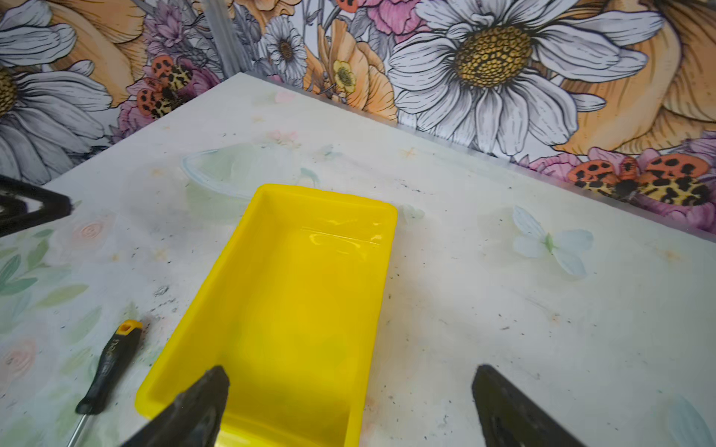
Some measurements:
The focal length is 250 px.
**Question:** i need the depth for pixel (260, 163)
No need to be exact.
**Answer:** Roughly 18 in from the viewpoint.

**Question:** Checking: how far is pixel (640, 227) from pixel (476, 97)? No need to be exact.
**Answer:** It's about 12 in.

**Question:** Which sits in front relative to the camera, pixel (59, 409) or pixel (640, 227)?
**Answer:** The nearer one is pixel (59, 409).

**Question:** Does pixel (476, 97) lie farther from the camera than pixel (159, 86)?
**Answer:** no

**Question:** Determine whether pixel (378, 101) is positioned at a distance of less than 13 in from the camera.
**Answer:** no

**Question:** What distance is pixel (499, 284) from the camera at? No need to be exact.
**Answer:** It's about 12 in away.

